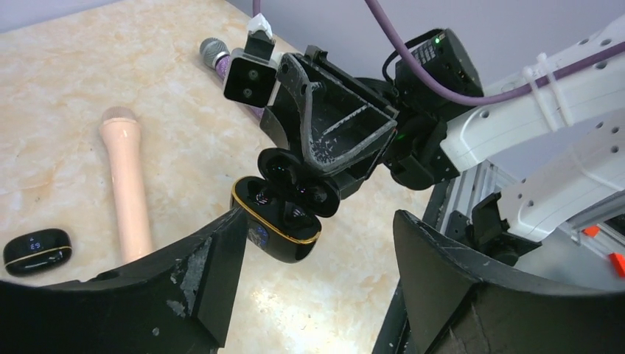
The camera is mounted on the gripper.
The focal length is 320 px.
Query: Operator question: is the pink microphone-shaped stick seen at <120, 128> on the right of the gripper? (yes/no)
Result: No
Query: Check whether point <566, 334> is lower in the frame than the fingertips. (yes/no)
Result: Yes.
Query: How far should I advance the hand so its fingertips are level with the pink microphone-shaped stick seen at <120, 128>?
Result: Still 231 mm.
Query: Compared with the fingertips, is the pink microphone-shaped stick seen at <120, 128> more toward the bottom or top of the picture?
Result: The pink microphone-shaped stick seen at <120, 128> is nearer the top of the picture than the fingertips.
